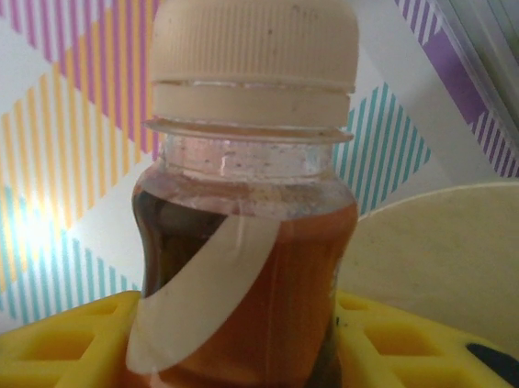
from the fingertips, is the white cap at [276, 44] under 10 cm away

Yes.

